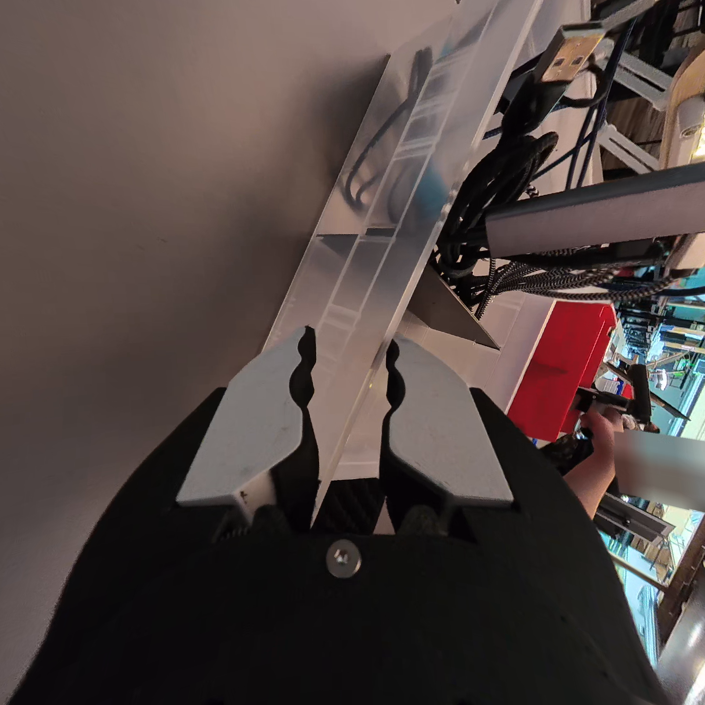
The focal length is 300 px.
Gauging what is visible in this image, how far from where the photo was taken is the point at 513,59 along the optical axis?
117mm

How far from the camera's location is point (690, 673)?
14.303 ft

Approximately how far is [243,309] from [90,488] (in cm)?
12.1

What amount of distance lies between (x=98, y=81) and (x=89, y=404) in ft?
0.441

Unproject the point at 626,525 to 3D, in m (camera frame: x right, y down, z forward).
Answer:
(1.547, 0.978, 1.671)

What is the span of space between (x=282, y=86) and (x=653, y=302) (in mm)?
6982

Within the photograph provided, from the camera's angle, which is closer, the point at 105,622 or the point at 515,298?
the point at 105,622

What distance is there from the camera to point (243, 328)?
0.600ft

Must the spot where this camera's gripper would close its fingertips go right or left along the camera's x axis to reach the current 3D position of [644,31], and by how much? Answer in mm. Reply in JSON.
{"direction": "right", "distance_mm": 1585}

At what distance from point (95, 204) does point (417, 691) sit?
17.7cm

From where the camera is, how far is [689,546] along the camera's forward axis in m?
4.573

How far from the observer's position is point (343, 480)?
280 mm

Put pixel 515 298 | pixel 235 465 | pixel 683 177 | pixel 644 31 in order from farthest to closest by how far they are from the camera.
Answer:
pixel 644 31 > pixel 515 298 > pixel 683 177 > pixel 235 465

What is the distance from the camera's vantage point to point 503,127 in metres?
0.141

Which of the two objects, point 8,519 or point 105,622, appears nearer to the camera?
point 105,622

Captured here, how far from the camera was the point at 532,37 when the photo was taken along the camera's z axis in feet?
0.644

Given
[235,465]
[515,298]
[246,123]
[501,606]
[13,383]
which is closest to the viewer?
[501,606]

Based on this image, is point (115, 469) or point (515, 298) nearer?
point (115, 469)

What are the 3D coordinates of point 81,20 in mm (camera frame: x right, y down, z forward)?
(-97, -119, 106)

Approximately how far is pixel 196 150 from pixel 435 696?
193 millimetres

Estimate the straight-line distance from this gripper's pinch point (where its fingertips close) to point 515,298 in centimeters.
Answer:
23.7

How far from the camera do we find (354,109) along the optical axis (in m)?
0.190

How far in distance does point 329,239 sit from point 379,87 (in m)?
0.111

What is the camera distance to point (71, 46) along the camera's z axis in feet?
0.349

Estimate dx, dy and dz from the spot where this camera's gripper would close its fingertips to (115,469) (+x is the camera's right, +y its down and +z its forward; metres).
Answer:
(-0.125, 0.071, 0.013)

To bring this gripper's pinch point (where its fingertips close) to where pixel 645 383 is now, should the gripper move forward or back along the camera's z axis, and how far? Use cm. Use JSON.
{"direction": "forward", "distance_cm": 49.2}

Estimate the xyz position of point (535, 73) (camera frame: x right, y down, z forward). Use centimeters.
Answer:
(7.6, -11.5, 12.2)
